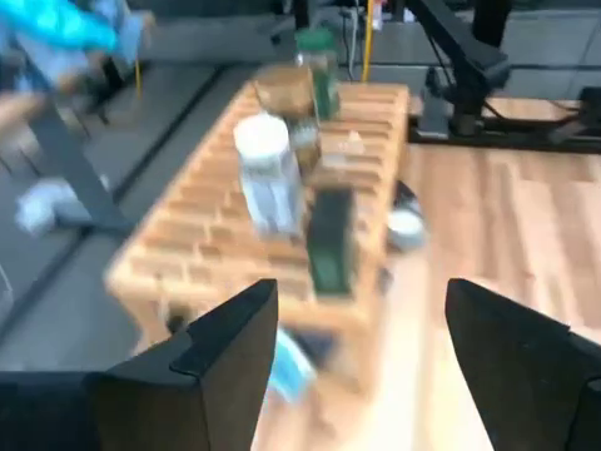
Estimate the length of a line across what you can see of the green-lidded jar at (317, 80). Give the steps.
Actual span ≈ 10.7 cm
Opposite edges: (315, 29), (320, 119)
Apparent span = √((320 - 315)² + (119 - 29)²) = 90 px
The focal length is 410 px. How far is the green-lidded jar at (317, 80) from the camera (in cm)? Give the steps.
Depth = focal length × actual span / apparent span = 410 × 10.7 / 90 = 48.7 cm
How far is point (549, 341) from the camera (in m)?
0.068
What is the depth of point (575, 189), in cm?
65.0
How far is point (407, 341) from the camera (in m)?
0.498
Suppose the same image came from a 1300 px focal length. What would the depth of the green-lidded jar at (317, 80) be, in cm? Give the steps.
Depth = focal length × actual span / apparent span = 1300 × 10.7 / 90 = 154.6 cm
